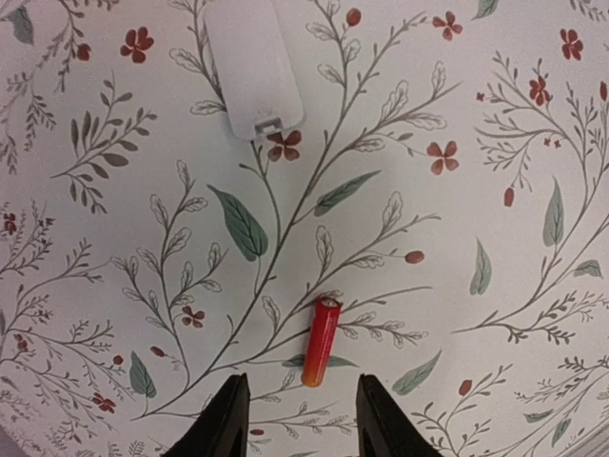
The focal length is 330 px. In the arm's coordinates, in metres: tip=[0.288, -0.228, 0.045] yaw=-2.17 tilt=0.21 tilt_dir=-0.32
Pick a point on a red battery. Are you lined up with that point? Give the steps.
Red battery: at (326, 307)
Going straight down, the gripper lands at: (308, 329)
Gap right in the image ≈ 0.007 m
Gap up in the image ≈ 0.011 m
Image right, in the arm's axes = (cos(yaw), sin(yaw)) = (cos(-2.17), sin(-2.17)) = (-0.564, -0.826)
Image up, in the arm's axes = (-sin(yaw), cos(yaw)) = (0.826, -0.564)
Move = gap right × image right + gap up × image up = 0.007 × (-0.564, -0.826) + 0.011 × (0.826, -0.564) = (0.005, -0.012) m
Target = tip + move = (0.288, -0.228) + (0.005, -0.012) = (0.293, -0.240) m
Distance to move = √(0.005² + (-0.012)²) = 0.013 m
Lined up (within 0.02 m)? 0.013 < 0.02, so yes
